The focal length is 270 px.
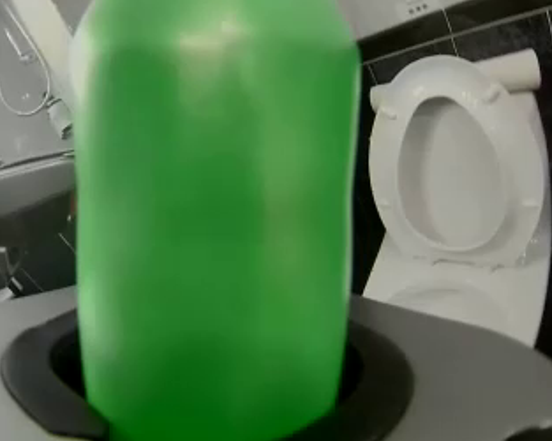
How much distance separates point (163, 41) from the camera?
4.5 cm

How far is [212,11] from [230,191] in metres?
0.043

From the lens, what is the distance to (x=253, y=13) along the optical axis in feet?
0.164

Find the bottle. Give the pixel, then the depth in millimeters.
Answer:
(208, 214), 58 millimeters

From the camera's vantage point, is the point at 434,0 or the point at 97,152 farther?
the point at 434,0

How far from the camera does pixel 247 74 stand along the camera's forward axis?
0.173 feet

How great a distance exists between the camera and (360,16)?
1.837 ft

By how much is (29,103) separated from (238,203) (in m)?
1.051

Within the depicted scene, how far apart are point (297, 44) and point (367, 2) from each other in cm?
71.2

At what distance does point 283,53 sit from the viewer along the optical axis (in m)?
0.054

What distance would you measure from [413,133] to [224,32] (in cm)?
56.8

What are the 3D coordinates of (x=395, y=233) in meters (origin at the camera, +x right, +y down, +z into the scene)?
(0.287, 0.040, 0.658)

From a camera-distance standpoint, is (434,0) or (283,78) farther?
(434,0)

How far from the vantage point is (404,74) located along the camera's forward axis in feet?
1.490

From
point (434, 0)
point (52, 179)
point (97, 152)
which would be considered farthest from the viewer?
point (434, 0)

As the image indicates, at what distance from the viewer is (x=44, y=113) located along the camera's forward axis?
648mm

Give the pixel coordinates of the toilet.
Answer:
[464,168]

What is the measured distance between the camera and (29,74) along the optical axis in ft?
1.865

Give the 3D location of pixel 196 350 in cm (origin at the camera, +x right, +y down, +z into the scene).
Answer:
(-1.7, 3.1, 6.2)
